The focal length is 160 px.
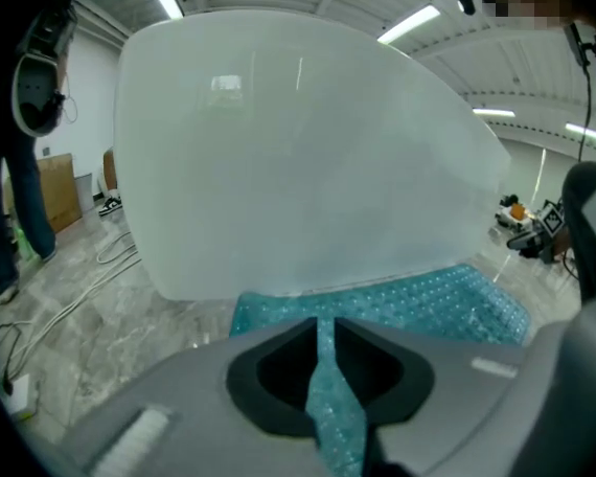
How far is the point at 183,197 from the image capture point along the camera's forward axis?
239mm

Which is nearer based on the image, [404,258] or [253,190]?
[253,190]

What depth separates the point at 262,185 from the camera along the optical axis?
0.26 metres

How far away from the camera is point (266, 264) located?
0.32 metres

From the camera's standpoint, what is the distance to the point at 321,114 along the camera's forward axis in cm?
21.3

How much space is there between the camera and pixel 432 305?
12.56 inches

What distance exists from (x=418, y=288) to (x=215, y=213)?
0.55 meters

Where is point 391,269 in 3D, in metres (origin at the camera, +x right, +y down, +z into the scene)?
(0.277, 0.092, 0.414)

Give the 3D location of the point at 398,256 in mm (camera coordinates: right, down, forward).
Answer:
(288, 52, 396)

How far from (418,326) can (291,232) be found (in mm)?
362

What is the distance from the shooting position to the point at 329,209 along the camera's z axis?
295mm

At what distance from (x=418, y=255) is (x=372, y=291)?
210 millimetres

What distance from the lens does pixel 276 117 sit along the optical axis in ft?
0.68

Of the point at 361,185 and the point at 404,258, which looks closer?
the point at 361,185

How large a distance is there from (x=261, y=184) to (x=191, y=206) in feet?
0.42

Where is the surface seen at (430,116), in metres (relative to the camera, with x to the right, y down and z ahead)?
(0.280, -0.275, 0.223)

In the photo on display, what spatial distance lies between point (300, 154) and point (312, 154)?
0.063 ft

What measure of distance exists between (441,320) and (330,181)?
17.23 inches

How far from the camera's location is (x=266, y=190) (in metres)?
0.26

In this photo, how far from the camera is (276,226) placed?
0.958 ft

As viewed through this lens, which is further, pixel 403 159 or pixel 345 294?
pixel 345 294
